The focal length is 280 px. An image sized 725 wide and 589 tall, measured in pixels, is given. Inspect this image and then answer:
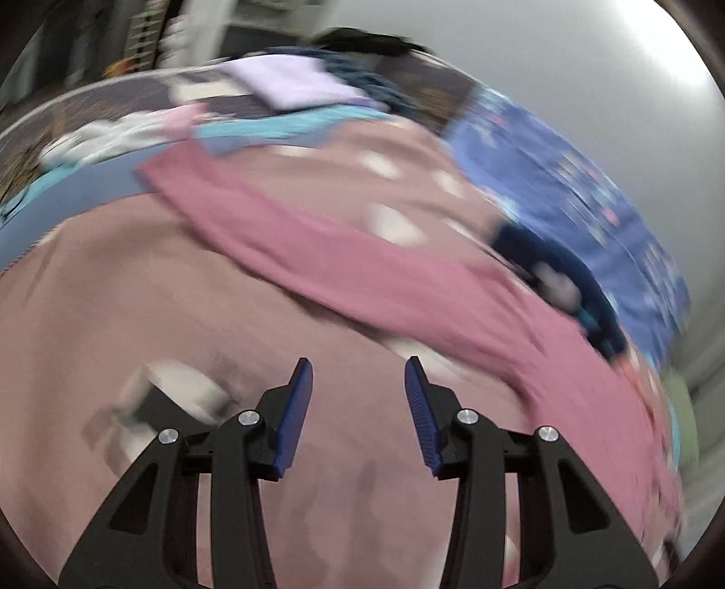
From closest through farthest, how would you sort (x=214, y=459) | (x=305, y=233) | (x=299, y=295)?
(x=214, y=459), (x=299, y=295), (x=305, y=233)

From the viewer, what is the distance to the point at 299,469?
4.64 inches

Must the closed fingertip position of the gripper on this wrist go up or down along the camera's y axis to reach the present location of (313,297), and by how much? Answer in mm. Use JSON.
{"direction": "up", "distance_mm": 33}

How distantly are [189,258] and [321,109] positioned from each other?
45.3 centimetres

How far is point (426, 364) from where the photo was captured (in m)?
0.191

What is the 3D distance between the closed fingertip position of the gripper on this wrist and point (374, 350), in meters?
0.055

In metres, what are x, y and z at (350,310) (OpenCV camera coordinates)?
(-0.006, 0.011, 0.202)

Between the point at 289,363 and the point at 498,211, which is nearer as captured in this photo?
the point at 289,363

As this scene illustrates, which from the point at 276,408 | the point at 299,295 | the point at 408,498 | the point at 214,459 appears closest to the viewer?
the point at 214,459

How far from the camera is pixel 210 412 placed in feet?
0.395

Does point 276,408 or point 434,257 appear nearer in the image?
point 276,408

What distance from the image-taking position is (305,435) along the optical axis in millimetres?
132

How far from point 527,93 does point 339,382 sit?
1.341 metres

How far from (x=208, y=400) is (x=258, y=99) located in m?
0.531

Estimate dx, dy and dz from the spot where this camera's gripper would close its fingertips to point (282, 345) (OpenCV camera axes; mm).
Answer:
(-47, -4, 34)

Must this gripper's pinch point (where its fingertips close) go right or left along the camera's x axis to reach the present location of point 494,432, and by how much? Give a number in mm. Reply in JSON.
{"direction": "right", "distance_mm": 39}

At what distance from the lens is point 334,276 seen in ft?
0.731

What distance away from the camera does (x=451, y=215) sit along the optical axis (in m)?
0.457

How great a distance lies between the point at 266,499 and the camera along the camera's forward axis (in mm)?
101

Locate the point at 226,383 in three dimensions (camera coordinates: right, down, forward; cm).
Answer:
(-7.3, 4.8, 13.4)

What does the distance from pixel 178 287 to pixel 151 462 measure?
5.26 inches

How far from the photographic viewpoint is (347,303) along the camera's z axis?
20.5cm

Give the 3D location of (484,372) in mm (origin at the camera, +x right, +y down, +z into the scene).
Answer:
(101, 63, 205)

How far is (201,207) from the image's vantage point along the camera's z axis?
0.673 ft

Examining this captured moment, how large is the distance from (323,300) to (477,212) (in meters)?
0.477

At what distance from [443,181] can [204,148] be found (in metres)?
0.478

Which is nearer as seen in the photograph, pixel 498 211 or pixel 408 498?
pixel 408 498
